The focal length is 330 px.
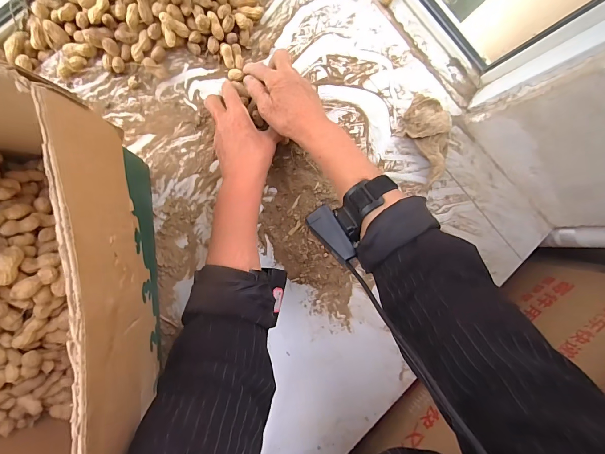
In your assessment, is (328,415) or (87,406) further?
(328,415)

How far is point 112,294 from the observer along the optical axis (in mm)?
232

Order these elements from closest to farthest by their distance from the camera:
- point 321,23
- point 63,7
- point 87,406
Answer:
point 87,406 < point 63,7 < point 321,23

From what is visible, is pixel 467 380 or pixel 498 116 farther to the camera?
pixel 498 116

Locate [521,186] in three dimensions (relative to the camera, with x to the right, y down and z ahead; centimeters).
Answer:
(35.0, -6.4, 54.2)

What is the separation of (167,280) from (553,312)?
0.57 meters

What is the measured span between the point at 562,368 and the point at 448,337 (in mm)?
69

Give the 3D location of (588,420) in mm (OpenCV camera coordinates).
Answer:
(162, 110, 193)

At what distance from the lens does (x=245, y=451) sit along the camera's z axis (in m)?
0.25

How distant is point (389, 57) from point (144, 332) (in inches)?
19.51

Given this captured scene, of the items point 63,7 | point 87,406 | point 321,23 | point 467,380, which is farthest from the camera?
point 321,23

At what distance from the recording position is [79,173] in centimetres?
21.2

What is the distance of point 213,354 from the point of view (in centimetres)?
29.3

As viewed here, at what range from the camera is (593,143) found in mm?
408

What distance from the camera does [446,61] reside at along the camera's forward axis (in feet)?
1.73

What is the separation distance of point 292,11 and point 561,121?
0.38m

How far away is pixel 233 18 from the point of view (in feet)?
1.45

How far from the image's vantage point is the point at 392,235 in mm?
325

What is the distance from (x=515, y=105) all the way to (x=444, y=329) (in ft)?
1.11

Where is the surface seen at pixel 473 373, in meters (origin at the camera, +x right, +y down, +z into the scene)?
(0.118, 0.101, 0.233)

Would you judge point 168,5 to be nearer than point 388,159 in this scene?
Yes

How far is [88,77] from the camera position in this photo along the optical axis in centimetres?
42.9

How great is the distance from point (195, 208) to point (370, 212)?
9.69 inches
